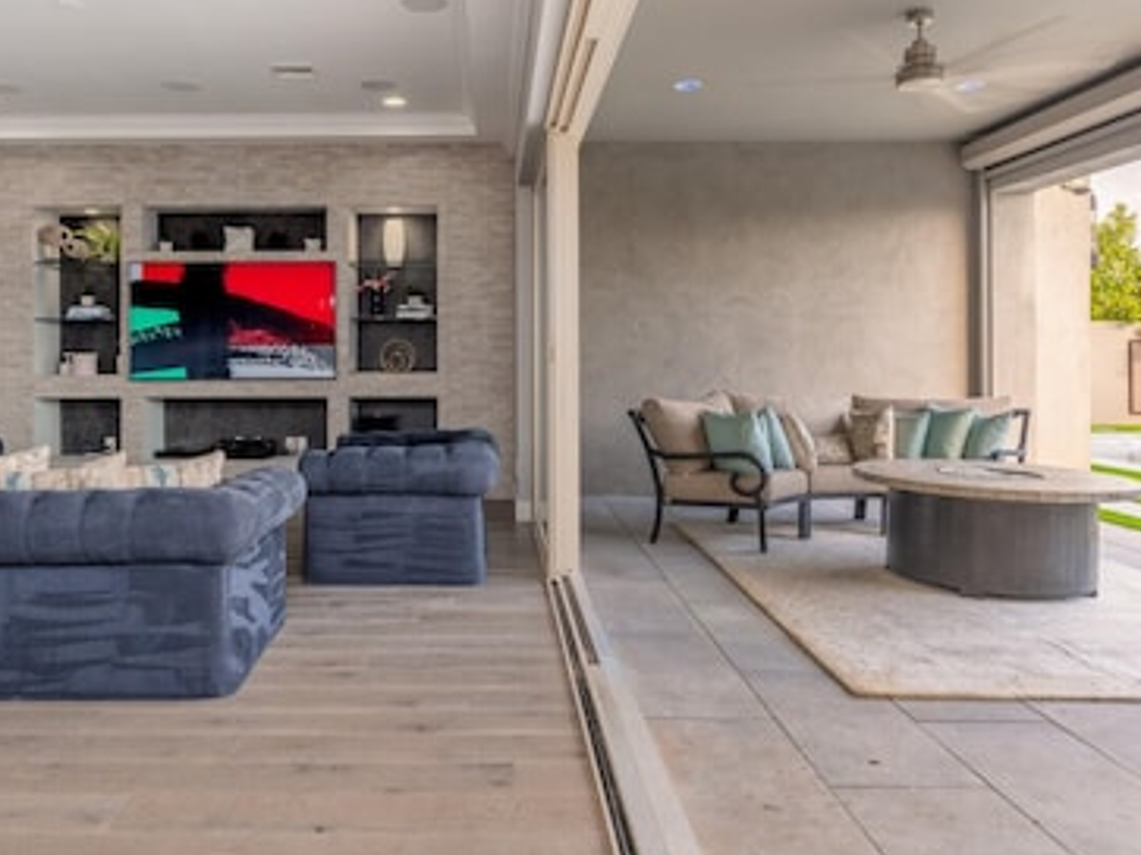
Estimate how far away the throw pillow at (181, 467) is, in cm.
365.2
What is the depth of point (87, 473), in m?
3.520
